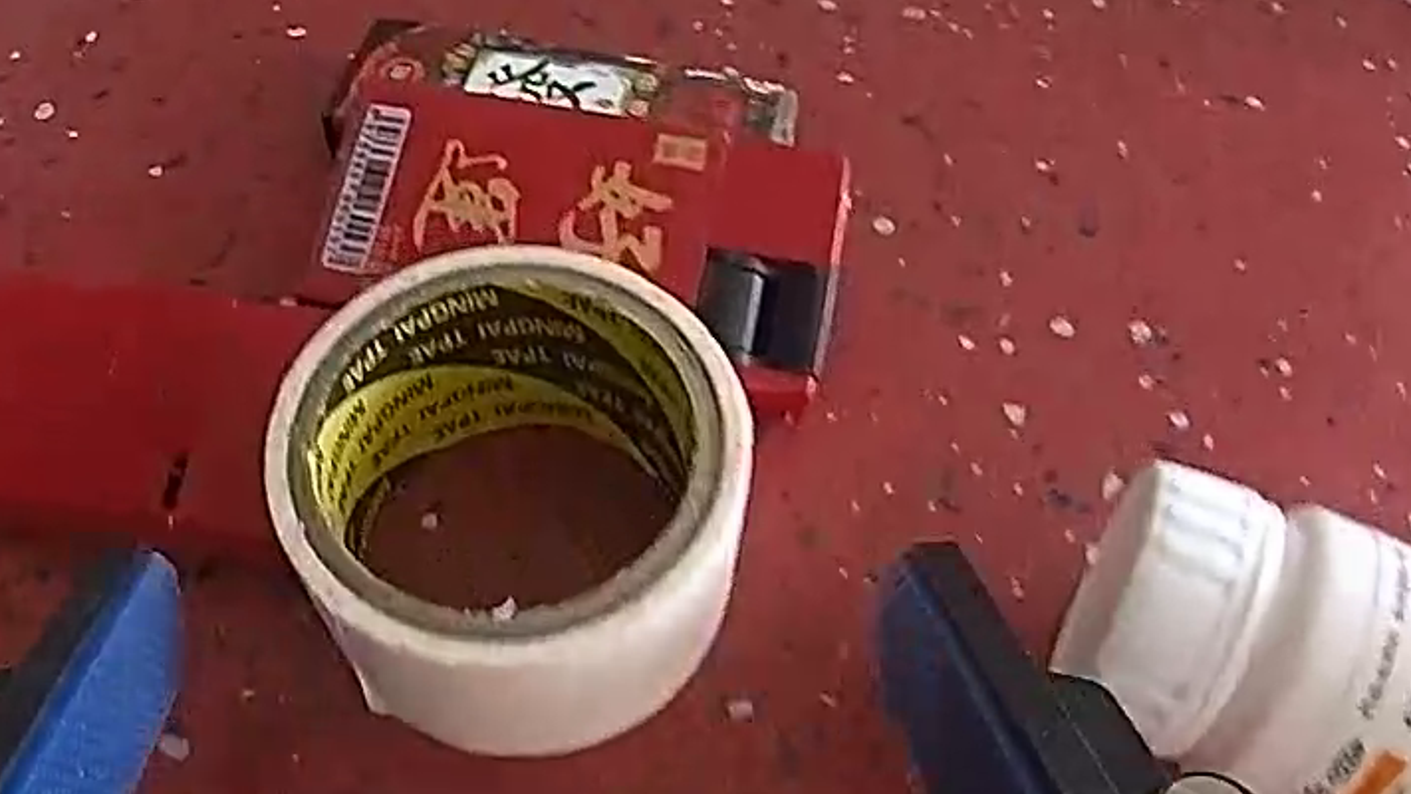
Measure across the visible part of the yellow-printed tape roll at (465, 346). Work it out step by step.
True span ≈ 4.7 cm
Edge pixels: (267, 453), (736, 543)
Span in the image = √((736 - 267)² + (543 - 453)²) = 478 px
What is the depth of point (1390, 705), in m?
0.089
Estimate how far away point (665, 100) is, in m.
0.168
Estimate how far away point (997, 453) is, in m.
0.145
